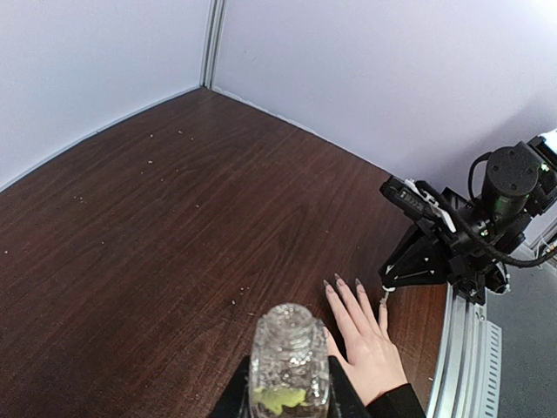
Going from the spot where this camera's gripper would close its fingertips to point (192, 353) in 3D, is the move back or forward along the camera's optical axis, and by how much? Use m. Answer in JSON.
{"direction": "forward", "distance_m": 0.183}

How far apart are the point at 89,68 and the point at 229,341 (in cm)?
53.0

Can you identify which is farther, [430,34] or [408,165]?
[408,165]

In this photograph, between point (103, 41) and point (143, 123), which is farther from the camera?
point (143, 123)

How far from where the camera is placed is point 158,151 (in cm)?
48.8

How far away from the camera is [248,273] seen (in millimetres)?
364

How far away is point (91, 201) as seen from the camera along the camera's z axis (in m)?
0.37

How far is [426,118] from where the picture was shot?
57.1cm

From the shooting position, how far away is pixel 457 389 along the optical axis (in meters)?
0.30

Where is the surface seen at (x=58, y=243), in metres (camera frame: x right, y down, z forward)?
(-0.305, 0.034, 0.312)

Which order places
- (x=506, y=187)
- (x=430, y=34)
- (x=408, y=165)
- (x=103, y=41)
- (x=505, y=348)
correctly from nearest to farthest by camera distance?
(x=506, y=187) < (x=505, y=348) < (x=103, y=41) < (x=430, y=34) < (x=408, y=165)

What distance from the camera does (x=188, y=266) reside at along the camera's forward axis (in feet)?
1.14

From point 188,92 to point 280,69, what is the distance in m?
0.24

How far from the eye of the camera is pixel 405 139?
2.036 ft

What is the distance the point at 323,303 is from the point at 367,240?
148mm

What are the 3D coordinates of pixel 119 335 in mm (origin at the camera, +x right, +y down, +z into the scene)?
(-179, 126, 264)

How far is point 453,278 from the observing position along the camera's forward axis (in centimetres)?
29.9

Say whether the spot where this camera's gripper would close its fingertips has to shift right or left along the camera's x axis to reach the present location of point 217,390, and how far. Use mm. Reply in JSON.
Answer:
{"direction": "left", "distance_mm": 70}

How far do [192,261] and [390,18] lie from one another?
0.59 metres

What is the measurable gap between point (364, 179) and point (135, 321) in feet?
1.58

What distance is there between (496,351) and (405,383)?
22.2 centimetres

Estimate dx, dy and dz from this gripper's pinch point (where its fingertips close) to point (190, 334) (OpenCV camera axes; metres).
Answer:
(-0.105, 0.073, 0.197)

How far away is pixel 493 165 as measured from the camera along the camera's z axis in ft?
0.80

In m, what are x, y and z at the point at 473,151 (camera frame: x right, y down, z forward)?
(0.421, -0.149, 0.556)

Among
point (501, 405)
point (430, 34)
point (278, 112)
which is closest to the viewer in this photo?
point (501, 405)

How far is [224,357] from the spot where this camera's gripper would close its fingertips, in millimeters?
222
